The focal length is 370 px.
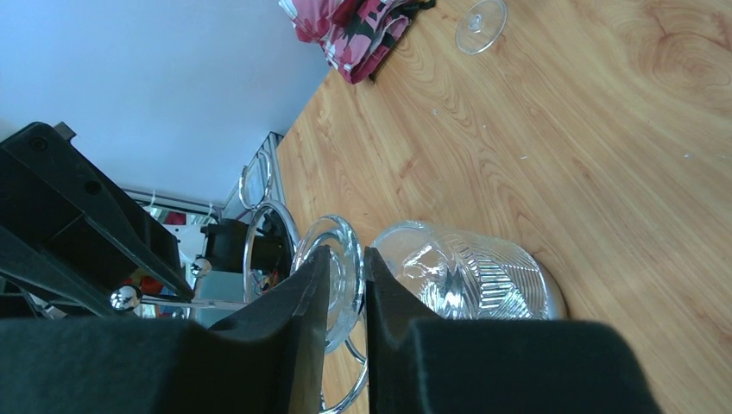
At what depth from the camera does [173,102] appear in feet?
2.436

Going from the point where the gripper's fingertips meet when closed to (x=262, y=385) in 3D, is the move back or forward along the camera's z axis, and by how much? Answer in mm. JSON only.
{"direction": "back", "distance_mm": 95}

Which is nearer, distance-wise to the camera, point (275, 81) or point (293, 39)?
point (293, 39)

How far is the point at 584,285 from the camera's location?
0.302 meters

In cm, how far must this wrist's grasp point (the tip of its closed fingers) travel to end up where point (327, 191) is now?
48.6

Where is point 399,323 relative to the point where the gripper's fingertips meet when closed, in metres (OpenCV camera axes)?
(0.013, 0.004, -0.076)

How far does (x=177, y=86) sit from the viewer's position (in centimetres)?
71.8

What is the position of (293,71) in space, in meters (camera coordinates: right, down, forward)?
(-0.141, -0.275, 0.761)

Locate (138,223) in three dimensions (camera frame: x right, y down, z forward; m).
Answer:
(-0.142, 0.012, 0.234)

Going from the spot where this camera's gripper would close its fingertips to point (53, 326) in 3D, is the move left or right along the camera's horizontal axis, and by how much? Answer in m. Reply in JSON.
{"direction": "left", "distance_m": 0.022}

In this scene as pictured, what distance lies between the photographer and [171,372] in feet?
0.101

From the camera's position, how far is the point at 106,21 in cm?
59.9

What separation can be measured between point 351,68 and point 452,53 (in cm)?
16.5

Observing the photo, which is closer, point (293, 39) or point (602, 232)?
point (602, 232)

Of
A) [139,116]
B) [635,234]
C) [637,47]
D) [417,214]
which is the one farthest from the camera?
[139,116]

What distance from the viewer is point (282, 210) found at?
0.717 meters

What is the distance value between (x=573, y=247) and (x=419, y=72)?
1.019 feet

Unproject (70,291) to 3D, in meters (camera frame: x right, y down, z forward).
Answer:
(-0.146, 0.043, 0.184)

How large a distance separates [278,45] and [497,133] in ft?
1.619

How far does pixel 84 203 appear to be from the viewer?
0.649ft

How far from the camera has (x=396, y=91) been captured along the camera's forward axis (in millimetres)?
543

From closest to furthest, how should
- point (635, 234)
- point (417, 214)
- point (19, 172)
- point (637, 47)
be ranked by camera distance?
point (19, 172) → point (635, 234) → point (637, 47) → point (417, 214)

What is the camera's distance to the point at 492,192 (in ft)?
1.269

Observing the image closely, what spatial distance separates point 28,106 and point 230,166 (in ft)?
1.259

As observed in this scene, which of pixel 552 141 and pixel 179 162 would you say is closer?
pixel 552 141

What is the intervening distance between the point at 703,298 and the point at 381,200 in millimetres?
348

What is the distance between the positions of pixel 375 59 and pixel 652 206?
0.418 m
